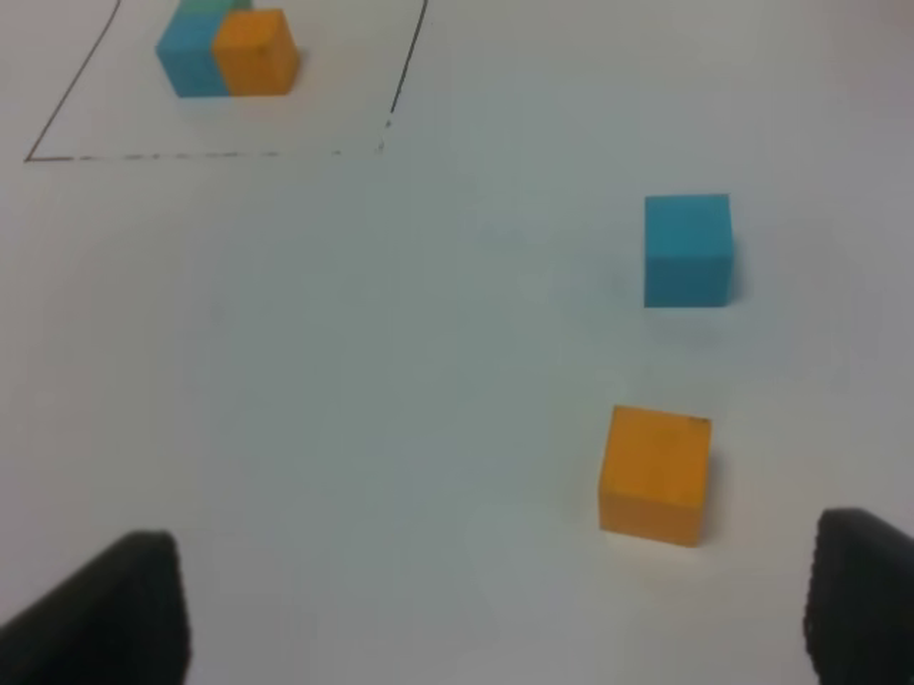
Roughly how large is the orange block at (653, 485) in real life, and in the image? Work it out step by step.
Actual size ≈ 5.3 cm
Edge pixels: (645, 536), (665, 412)
Size in pixels = √((665 - 645)² + (536 - 412)²) = 126 px
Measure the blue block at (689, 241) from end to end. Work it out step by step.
Actual size ≈ 5.4 cm
Edge pixels: (689, 196), (689, 306)
Size in pixels = 306 - 196 = 110 px
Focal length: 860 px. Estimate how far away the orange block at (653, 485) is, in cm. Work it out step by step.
Distance = focal length × actual size / size in pixels = 860 × 5.3 / 126 = 36.2 cm
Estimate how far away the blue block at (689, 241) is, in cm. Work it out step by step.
Distance = focal length × actual size / size in pixels = 860 × 5.4 / 110 = 42.2 cm
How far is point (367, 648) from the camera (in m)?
0.357
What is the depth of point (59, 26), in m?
0.713
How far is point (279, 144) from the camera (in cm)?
57.3
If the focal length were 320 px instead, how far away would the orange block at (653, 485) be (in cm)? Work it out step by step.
Distance = focal length × actual size / size in pixels = 320 × 5.3 / 126 = 13.5 cm
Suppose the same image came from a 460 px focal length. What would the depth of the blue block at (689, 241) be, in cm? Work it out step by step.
Distance = focal length × actual size / size in pixels = 460 × 5.4 / 110 = 22.6 cm
